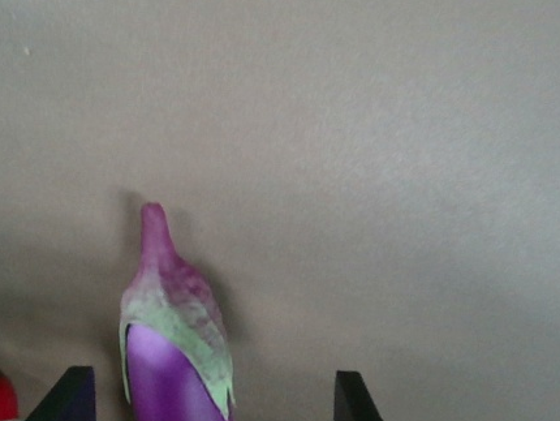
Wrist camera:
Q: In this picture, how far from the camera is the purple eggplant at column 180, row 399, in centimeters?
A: 15.8 centimeters
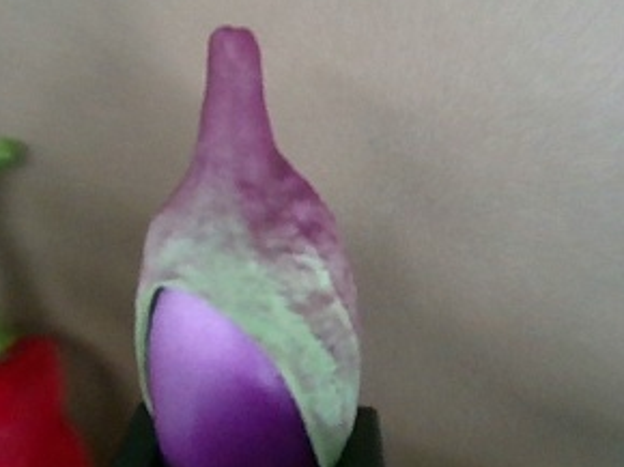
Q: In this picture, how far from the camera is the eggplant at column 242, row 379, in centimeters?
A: 12.6 centimeters
